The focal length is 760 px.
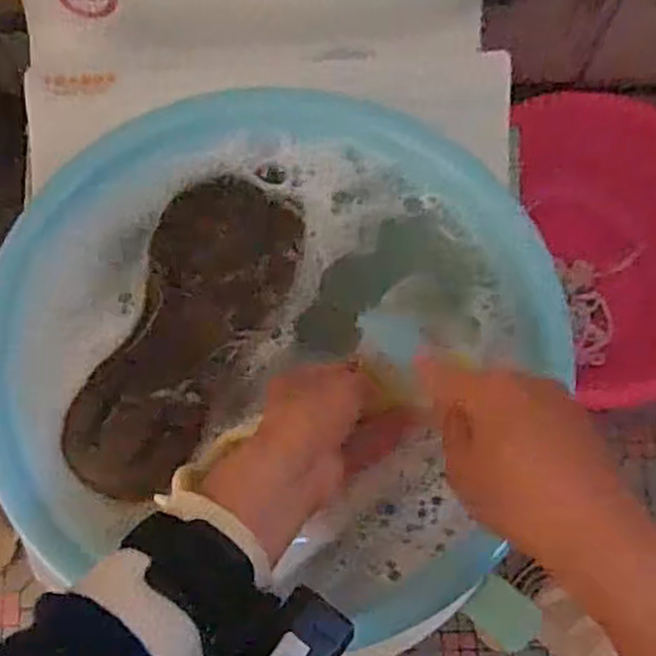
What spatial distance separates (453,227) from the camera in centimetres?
50.4

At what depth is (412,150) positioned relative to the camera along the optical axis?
51.1cm

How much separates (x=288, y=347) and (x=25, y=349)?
156 mm

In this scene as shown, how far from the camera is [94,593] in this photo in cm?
26.8

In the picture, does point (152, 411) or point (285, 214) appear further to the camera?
point (285, 214)

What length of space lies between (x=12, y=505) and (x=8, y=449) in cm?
3.3

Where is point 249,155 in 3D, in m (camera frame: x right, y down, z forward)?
(-0.052, -0.107, 0.512)

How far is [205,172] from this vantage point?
506 mm

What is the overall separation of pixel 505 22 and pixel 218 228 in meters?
0.563

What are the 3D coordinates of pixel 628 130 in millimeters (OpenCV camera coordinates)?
(352, -226, 981)

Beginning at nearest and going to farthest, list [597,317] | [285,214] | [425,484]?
[425,484] → [285,214] → [597,317]

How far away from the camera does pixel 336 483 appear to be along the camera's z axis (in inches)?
14.42

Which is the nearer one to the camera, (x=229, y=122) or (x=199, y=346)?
(x=199, y=346)

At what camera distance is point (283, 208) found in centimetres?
49.8

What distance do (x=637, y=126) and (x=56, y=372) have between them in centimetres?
78.6

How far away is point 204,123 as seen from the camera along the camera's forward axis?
519 millimetres

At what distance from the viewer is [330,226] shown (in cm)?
49.2

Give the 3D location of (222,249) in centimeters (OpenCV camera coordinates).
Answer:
(-6.7, -4.7, 48.7)

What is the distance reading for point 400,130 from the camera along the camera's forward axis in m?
0.516

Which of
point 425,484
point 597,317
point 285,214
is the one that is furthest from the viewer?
point 597,317

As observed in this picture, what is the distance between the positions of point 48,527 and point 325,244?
23.7 centimetres

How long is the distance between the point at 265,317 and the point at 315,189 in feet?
0.297

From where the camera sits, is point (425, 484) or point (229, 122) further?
point (229, 122)
